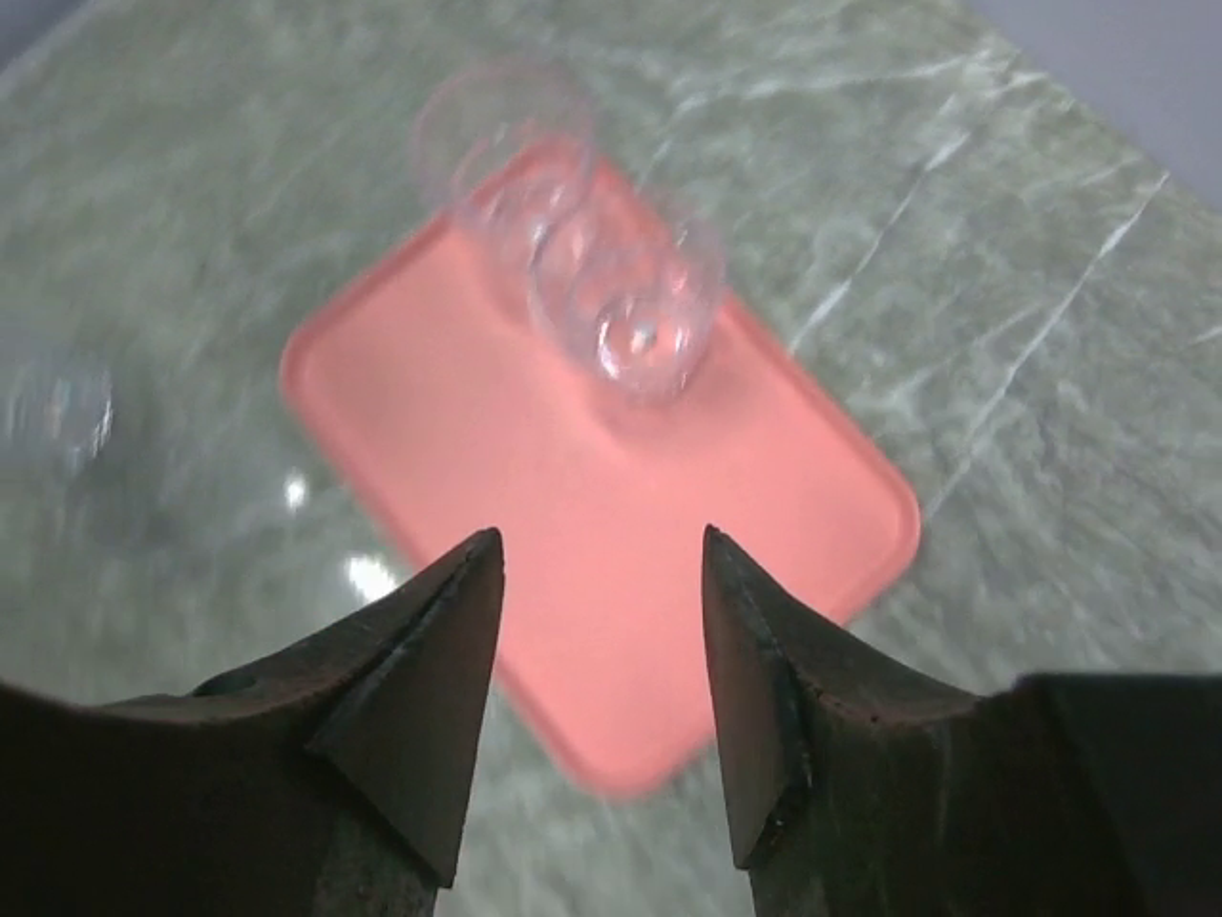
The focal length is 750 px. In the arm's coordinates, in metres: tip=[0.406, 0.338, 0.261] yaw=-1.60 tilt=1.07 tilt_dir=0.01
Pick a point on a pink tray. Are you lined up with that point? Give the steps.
Pink tray: at (461, 428)
Going straight down, the gripper lands at: (660, 582)
Offset right in the picture: about -0.107 m
Offset up in the picture: about 0.083 m
Picture right, in the arm's axes = (cos(yaw), sin(yaw)) = (cos(-1.60), sin(-1.60)) = (-0.029, -1.000)
Picture up, in the arm's axes = (-sin(yaw), cos(yaw)) = (1.000, -0.029)
Move = offset right * picture right + offset up * picture up = -0.107 * (-0.029, -1.000) + 0.083 * (1.000, -0.029) = (0.086, 0.105) m
Target = tip + move = (0.406, 0.338) + (0.086, 0.105) = (0.492, 0.443) m
Distance to move = sqrt(0.086^2 + 0.105^2) = 0.136 m
Lined up (within 0.02 m)? 0.136 >= 0.02, so no
